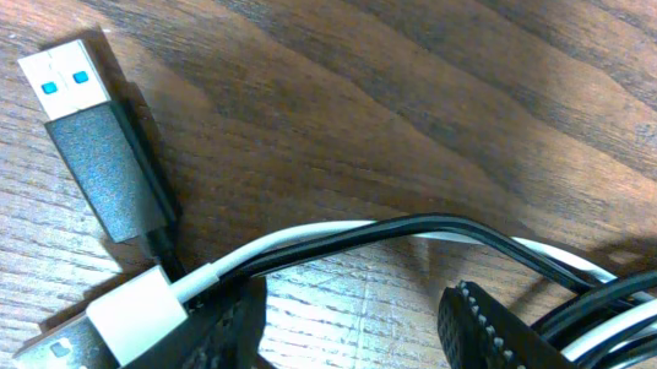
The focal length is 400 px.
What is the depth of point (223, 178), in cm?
8.9
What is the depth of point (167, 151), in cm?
8.6
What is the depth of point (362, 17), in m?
0.085
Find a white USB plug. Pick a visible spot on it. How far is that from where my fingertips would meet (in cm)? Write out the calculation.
Where the fingertips would meet: pixel (349, 305), depth: about 9.5 cm
White USB plug: pixel (60, 71), depth: about 7.6 cm
Forward = object depth - fingertip depth = 7.6 - 9.5 = -1.9 cm
Right of the fingertips: about -5.6 cm
Down from the fingertips: about -5.2 cm
Straight-line distance = sqrt(forward^2 + right^2 + down^2) = sqrt((-1.9)^2 + (-5.6)^2 + (-5.2)^2) = 7.9 cm
